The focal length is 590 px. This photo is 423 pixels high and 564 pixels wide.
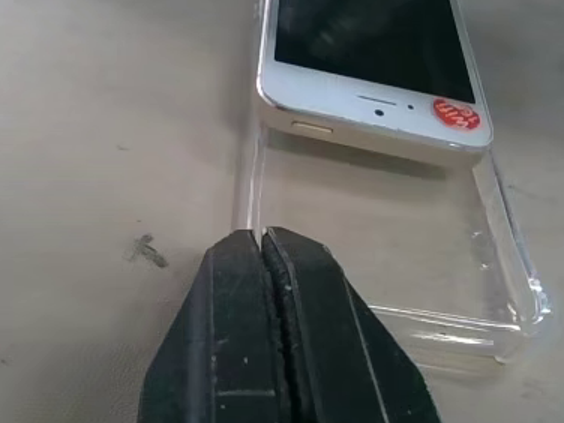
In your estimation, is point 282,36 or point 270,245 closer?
point 270,245

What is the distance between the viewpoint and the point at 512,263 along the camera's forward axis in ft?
0.42

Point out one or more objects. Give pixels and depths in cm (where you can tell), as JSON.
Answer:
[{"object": "white smartphone", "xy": [374, 45]}, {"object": "red sticker", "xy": [455, 114], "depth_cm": 13.9}, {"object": "clear plastic phone case", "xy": [399, 269]}]

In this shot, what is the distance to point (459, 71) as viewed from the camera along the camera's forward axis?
151mm

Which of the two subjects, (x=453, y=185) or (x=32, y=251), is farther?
(x=453, y=185)

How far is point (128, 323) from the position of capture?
9.6 centimetres

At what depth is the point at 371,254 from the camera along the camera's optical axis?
12.1cm

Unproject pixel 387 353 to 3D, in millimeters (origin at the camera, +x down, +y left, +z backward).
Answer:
(16, -11, -66)

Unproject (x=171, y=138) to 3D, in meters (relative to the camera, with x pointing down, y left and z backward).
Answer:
(-0.016, 0.024, -0.129)

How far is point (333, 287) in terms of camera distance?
74 mm

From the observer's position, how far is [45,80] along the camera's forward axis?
0.436 ft

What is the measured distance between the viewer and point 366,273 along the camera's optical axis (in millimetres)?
117

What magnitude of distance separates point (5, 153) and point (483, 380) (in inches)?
3.98

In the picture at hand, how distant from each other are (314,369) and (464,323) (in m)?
0.06

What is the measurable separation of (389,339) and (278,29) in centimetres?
9.9

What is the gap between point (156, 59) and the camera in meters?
0.15

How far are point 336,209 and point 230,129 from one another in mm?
31
